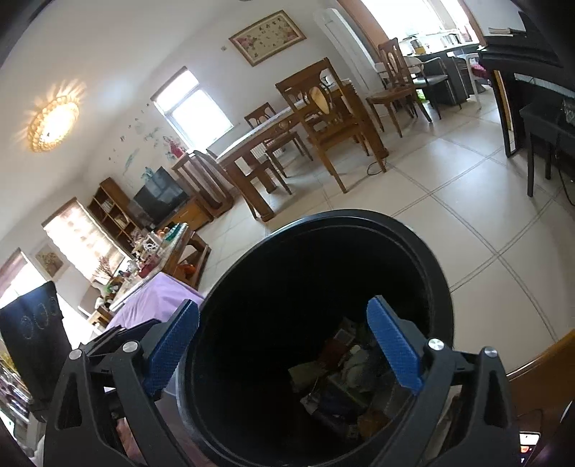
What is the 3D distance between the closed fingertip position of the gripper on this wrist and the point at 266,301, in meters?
0.171

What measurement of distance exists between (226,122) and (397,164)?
103.33 inches

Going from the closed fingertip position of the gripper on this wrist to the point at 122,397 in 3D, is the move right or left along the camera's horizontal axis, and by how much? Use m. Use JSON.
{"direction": "left", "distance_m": 0.047}

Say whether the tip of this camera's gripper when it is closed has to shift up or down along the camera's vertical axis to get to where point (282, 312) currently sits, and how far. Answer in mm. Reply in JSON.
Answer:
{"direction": "down", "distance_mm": 65}

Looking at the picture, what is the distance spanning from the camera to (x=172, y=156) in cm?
318.9

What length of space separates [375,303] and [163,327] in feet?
0.346

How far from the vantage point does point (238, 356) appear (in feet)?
0.861

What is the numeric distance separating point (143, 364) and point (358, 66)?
3344mm

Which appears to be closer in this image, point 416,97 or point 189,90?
point 416,97

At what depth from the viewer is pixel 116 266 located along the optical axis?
11.042 feet

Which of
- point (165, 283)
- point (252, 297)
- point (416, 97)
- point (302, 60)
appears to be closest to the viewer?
point (252, 297)

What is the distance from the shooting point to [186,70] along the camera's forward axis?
2.436 meters

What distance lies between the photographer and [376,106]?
245.9cm

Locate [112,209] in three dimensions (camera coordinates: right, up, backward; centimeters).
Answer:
(-326.3, 60.0, -333.1)

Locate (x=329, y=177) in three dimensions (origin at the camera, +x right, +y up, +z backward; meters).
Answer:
(0.455, 0.602, -2.039)

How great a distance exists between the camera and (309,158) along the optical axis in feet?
8.993

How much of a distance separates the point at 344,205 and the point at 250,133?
3.878 feet

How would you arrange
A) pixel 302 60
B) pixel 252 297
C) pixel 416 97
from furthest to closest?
pixel 302 60, pixel 416 97, pixel 252 297

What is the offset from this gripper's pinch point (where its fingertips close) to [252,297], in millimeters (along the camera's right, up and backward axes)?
(-40, -39, -156)

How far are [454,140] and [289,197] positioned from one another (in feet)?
5.573

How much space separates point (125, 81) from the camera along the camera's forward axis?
2283mm

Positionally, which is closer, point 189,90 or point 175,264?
point 175,264

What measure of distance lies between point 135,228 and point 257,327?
4.371 meters

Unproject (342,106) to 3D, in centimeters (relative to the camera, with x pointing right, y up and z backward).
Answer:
(46.5, 103.0, -142.7)

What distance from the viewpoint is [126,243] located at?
12.205 ft

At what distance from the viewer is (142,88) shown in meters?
2.448

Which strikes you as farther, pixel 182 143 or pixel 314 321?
pixel 182 143
